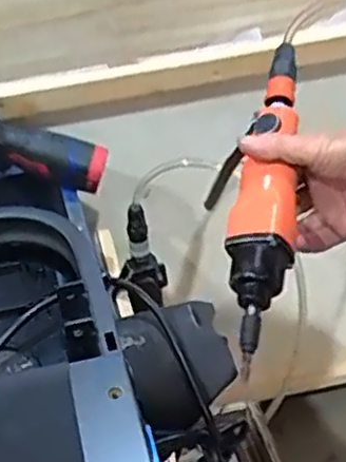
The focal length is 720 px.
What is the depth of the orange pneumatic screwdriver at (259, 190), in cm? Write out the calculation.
Edge pixels: (288, 42), (246, 373)
Physical size across the view ≈ 27.4 cm
Apparent size = √((288 − 246)² + (373 − 42)²) = 334 px
Distance from the camera = focal length × physical size ÷ apparent size = 720 × 27.4 ÷ 334 = 59.1 cm
